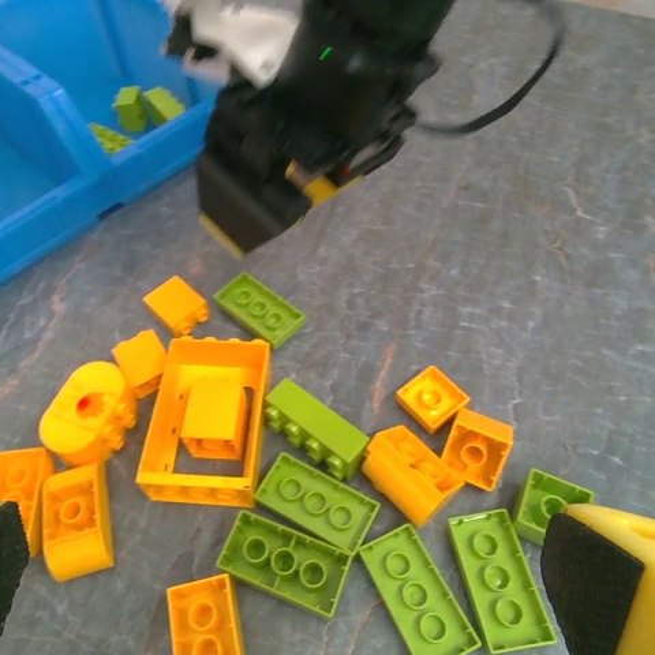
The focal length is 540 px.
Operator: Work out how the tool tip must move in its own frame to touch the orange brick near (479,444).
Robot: Right 10.9 cm, down 11.5 cm, forward 17.2 cm.
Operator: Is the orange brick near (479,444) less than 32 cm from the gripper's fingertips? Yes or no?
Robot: Yes.
